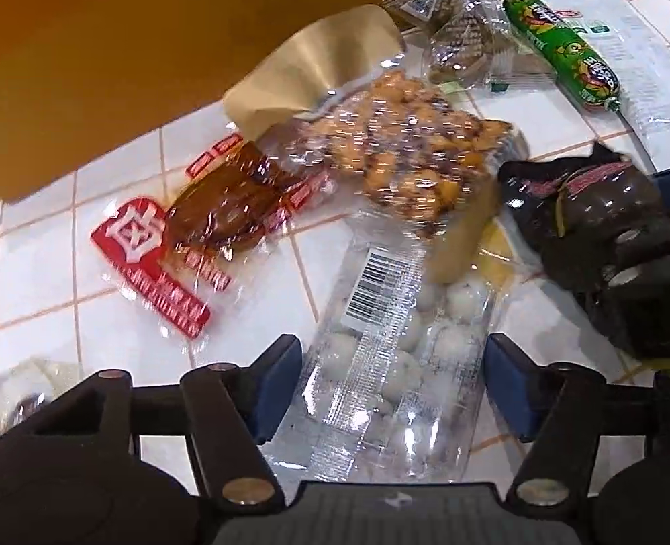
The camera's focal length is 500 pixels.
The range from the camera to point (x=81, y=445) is 7.0 cm.
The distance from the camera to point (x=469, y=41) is 20.1 cm.
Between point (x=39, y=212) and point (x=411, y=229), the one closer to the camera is point (x=411, y=229).
